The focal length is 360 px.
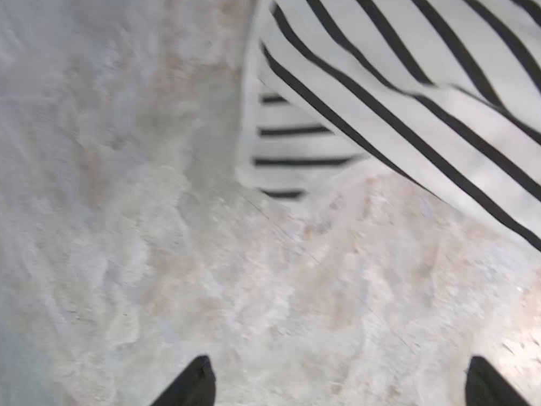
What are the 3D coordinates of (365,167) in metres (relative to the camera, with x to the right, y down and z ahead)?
(0.053, -0.018, 0.193)

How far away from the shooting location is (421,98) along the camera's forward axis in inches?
6.79

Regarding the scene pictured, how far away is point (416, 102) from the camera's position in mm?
174

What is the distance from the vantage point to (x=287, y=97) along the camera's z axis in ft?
0.669

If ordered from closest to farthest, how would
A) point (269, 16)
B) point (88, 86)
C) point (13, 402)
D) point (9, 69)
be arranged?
point (269, 16)
point (88, 86)
point (9, 69)
point (13, 402)

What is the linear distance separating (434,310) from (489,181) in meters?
0.073

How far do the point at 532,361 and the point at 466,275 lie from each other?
0.053m

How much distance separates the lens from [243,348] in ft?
0.818

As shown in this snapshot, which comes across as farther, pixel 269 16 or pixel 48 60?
pixel 48 60

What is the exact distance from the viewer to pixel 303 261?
0.722ft

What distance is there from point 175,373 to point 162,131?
0.153 m

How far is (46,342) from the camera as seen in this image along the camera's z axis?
0.323m

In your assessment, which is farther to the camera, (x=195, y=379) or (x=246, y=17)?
(x=246, y=17)

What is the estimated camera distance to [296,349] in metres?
0.233

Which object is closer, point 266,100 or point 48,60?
point 266,100

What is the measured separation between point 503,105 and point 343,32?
0.090m

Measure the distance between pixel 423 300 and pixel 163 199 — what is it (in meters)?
0.171

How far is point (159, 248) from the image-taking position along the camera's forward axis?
0.863 ft

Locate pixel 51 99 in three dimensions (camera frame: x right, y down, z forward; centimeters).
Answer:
(-14.6, -6.9, 27.8)

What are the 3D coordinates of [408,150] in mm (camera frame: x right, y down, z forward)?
(74, -26, 181)

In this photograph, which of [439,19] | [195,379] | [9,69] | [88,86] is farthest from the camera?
[9,69]

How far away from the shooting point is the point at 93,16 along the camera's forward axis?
9.85 inches

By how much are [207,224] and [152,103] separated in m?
0.080
